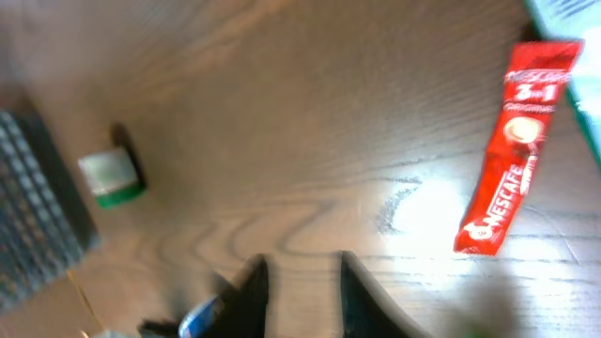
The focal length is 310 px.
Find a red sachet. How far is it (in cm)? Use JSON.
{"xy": [537, 75], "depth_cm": 17.3}
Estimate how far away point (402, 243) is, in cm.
27.6
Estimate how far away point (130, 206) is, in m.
0.549
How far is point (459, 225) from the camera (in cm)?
24.2
